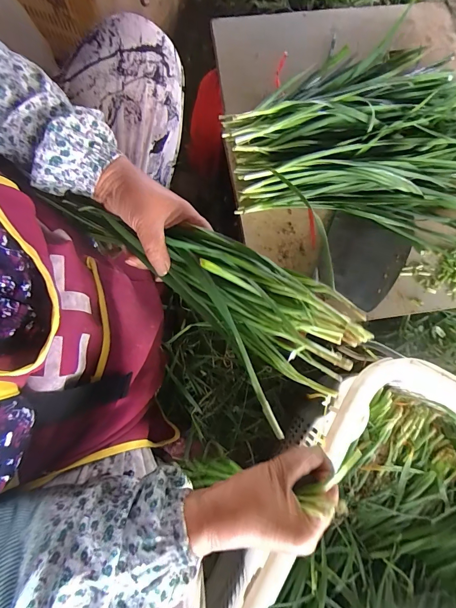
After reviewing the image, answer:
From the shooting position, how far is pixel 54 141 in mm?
323

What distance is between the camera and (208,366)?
25.44 inches

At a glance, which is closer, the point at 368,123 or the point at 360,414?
the point at 360,414

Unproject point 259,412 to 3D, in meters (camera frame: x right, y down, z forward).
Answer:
(0.065, 0.223, 0.682)

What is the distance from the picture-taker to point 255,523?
0.857 ft

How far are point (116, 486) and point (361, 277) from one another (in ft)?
1.389

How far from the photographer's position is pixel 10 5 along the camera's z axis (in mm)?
687

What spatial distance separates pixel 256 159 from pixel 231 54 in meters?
0.243

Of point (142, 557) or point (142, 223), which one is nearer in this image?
point (142, 557)

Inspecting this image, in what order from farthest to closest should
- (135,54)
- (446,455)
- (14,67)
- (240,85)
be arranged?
(240,85) → (446,455) → (135,54) → (14,67)

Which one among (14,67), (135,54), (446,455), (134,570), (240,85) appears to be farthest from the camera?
(240,85)

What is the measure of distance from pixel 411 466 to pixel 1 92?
2.268 feet

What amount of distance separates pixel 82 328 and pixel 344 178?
0.421 metres

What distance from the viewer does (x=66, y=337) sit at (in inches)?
12.06

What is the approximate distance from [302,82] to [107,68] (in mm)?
278

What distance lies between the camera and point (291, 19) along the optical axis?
2.013ft

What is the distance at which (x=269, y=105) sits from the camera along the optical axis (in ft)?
1.563

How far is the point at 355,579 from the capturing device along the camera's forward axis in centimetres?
49.6

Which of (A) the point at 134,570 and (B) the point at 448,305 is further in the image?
(B) the point at 448,305

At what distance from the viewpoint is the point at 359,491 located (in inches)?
20.70

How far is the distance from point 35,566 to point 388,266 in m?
0.537

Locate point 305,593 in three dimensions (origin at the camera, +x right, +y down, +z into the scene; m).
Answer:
(0.112, 0.419, 0.479)

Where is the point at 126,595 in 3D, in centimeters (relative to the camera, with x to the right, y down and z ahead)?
(-8.5, 24.3, 27.6)
